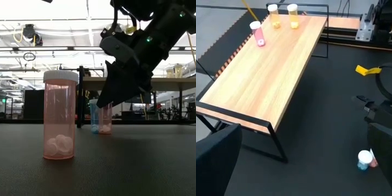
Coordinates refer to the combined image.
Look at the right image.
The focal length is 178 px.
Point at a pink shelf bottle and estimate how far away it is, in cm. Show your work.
Pixel: (257, 32)
Endpoints: (254, 21), (260, 46)
Span in the image = √((260 - 254)² + (46 - 21)²) = 26 px
True span ≈ 6.3 cm
Depth = focal length · true span / span in the image = 178 · 6.3 / 26 = 43.1 cm
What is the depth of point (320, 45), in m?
0.68
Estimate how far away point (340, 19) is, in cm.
75.9
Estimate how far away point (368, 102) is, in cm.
34.3
